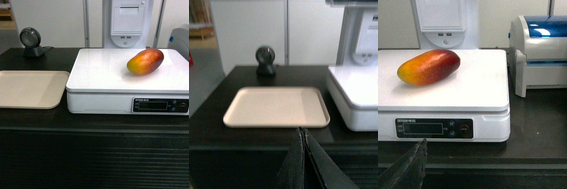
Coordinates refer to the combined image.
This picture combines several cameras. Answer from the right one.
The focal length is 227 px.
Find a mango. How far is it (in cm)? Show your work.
Location: (429, 66)
Opposite edges: (402, 80), (457, 55)
Apparent size = √((457 - 402)² + (80 - 55)²) = 60 px
Actual size ≈ 11.3 cm
Depth = focal length × actual size / apparent size = 227 × 11.3 / 60 = 42.8 cm
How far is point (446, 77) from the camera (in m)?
0.443
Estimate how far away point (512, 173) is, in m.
0.402
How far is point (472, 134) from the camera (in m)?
0.380
